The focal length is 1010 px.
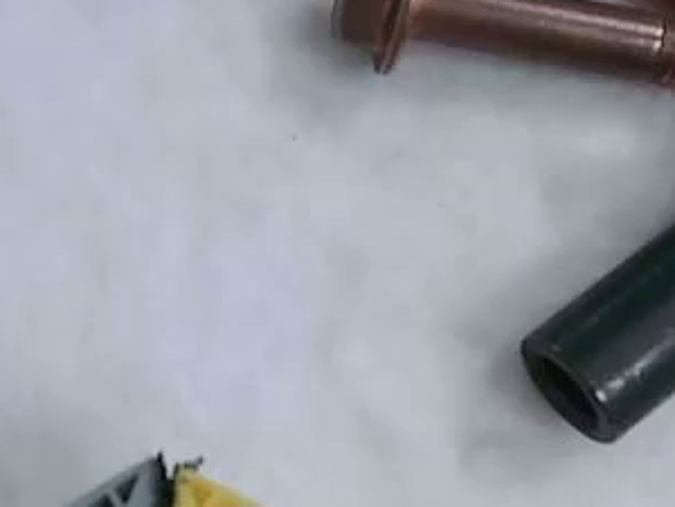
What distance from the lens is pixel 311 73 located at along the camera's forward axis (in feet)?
0.528

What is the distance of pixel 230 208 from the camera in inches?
6.13

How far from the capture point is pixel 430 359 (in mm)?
153

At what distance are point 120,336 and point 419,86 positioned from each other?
6.1 centimetres

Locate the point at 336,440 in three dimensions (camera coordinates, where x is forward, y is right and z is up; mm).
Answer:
(149, 0, -28)

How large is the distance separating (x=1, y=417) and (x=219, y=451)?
3.3 cm

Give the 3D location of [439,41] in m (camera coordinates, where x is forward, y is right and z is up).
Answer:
(0.164, 0.016, 0.033)

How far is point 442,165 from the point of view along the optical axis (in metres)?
0.159

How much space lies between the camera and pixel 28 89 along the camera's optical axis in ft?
0.521

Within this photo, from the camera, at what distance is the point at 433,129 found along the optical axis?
0.161m

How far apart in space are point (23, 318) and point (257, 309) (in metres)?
0.036

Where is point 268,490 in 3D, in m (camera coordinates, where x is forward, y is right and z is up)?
(0.150, -0.010, -0.035)

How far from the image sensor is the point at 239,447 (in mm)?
148

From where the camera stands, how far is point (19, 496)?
14.5 centimetres

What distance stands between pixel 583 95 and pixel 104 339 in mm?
83

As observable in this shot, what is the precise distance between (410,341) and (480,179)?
0.027 m

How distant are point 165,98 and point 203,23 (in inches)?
0.54

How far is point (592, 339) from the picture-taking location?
0.144m
